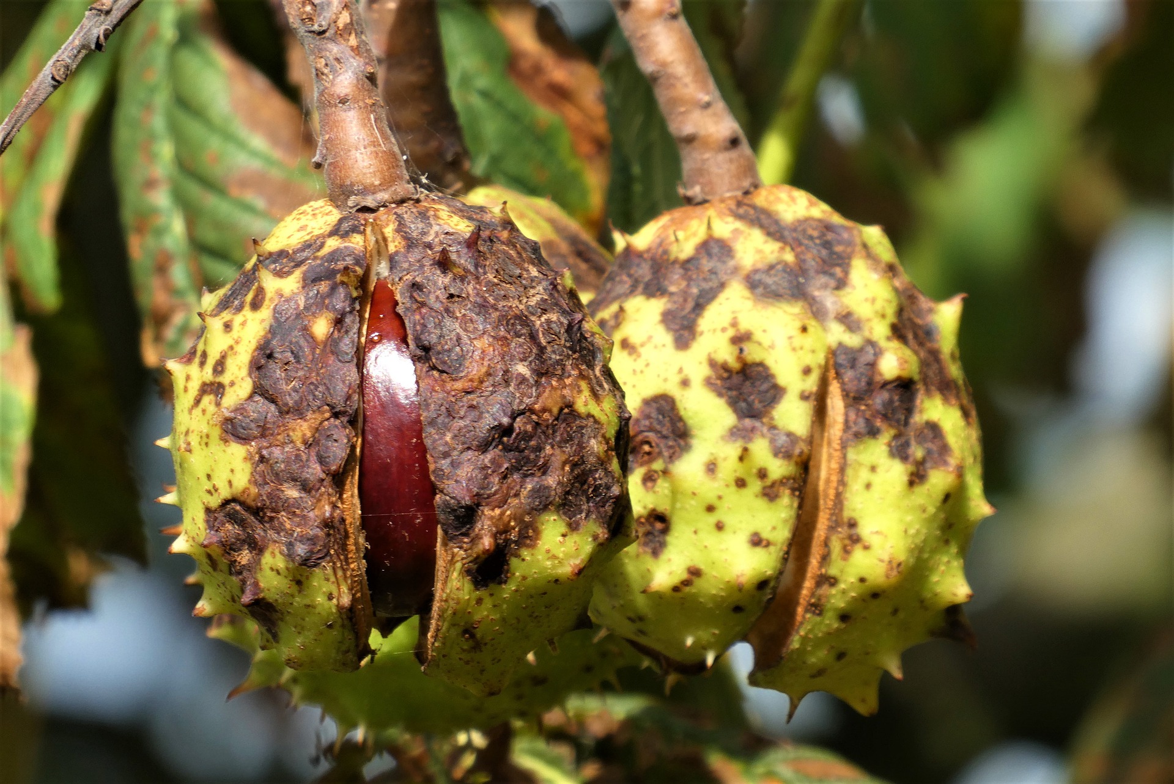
Input: How far away does the shiny red-brown conker sit from the point where this was shot, in cm?
Output: 19.8
Input: How far is the spiky green husk at 753,446 located from the shiny red-brown conker at 395,468, in cm?
Output: 4.3
Input: Give me the range from the camera to the horse chestnut fruit at 398,442. Use cm.
Output: 19.7
Input: Checking: how far is the spiky green husk at 753,446 from my camera right now, in cm?
Output: 22.0
